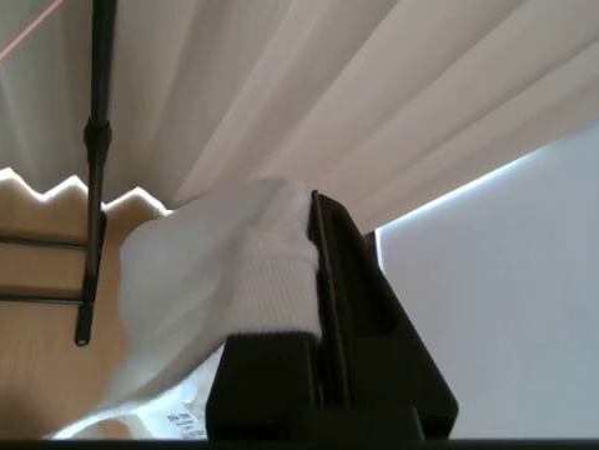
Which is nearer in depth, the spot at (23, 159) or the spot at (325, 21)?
The spot at (325, 21)

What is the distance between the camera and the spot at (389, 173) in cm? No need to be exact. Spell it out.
One hundred nineteen centimetres

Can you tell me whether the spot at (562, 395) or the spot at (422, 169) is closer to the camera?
The spot at (562, 395)

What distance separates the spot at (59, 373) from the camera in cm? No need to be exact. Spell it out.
One hundred nine centimetres

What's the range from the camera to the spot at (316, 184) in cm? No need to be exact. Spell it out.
One hundred twenty-two centimetres

